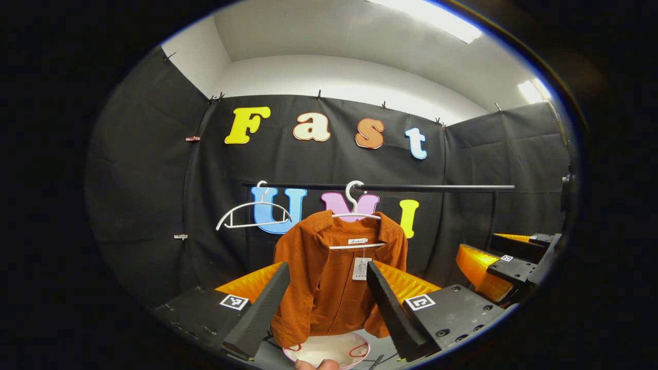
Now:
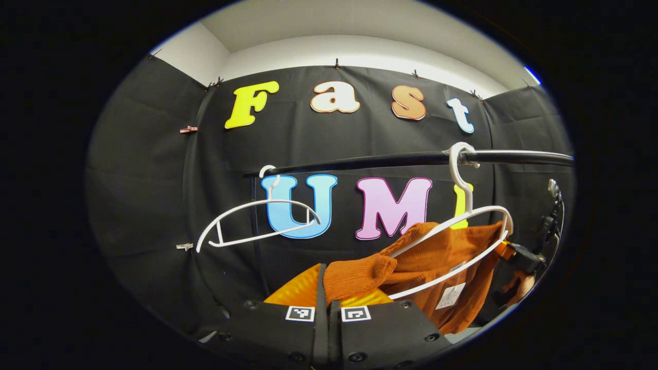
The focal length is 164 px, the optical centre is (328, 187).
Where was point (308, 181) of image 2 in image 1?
[286, 191]
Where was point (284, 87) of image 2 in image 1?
[274, 113]
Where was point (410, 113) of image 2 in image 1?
[369, 143]
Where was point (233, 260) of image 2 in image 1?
[221, 251]
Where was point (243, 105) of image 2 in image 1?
[241, 125]
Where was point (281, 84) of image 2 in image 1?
[272, 109]
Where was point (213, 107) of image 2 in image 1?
[215, 120]
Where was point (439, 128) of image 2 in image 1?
[393, 155]
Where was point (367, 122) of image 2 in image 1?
[334, 149]
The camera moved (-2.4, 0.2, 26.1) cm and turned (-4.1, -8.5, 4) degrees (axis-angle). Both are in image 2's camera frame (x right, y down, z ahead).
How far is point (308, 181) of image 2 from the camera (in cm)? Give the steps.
Same point in image 1: (286, 191)
Lens distortion: small
With the camera's turn undone = (286, 191) rotated by (4.1, 8.5, -4) degrees = (311, 181)
Disparity in x = 311 - 308 = 3 px, too small to triangulate
Estimated depth ≈ 65.4 cm
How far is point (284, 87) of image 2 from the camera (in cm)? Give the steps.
Same point in image 1: (274, 113)
Lens distortion: too large to triangulate
Estimated depth ≈ 70.2 cm
